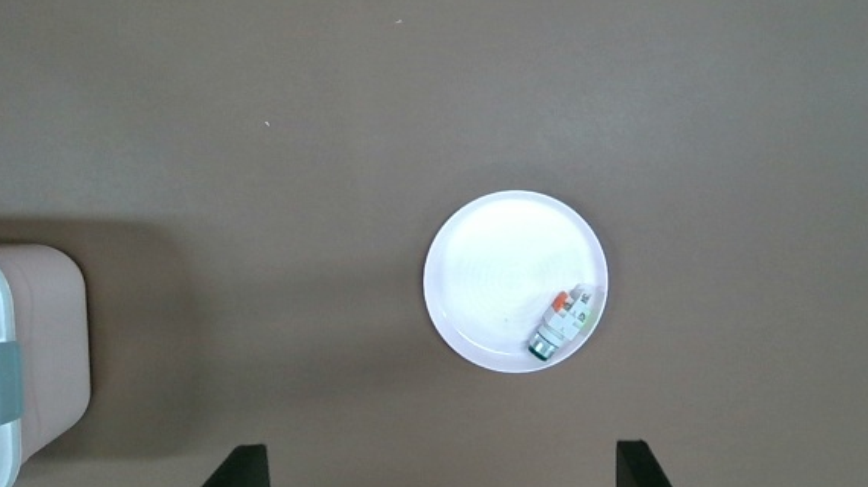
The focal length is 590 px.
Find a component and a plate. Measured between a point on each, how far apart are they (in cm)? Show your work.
Component: pixel (562, 320), depth ≈ 57.3 cm
Plate: pixel (492, 261), depth ≈ 60.3 cm
Gap across the image ≈ 8.8 cm
Depth gap = 60.3 - 57.3 = 3.0 cm
Straight-line distance = sqrt(gap across the image^2 + depth gap^2) = sqrt(8.8^2 + 3.0^2) = 9.3 cm
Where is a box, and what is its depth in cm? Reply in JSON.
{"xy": [28, 359], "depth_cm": 50.2}
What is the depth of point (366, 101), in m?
0.591
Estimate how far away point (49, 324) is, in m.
0.538
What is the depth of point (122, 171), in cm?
59.8
